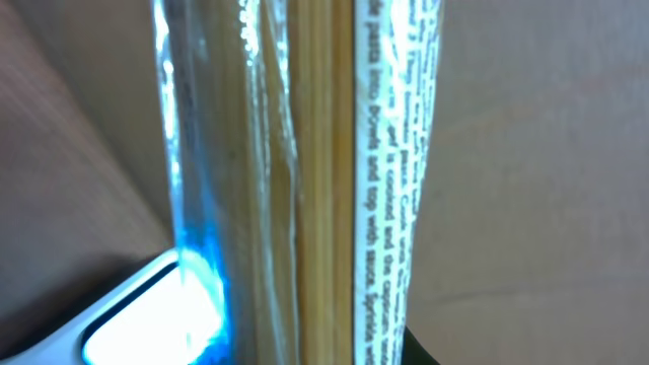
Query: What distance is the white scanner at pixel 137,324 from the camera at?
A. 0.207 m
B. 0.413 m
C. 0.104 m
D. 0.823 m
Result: A.
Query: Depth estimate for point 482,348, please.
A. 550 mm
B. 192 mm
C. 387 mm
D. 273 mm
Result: D.
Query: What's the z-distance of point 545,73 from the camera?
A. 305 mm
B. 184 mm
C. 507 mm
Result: B.
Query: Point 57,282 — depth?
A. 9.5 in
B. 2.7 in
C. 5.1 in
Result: A.
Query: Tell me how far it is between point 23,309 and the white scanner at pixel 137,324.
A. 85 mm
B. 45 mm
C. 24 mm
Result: A.
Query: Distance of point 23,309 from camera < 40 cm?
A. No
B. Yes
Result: B.
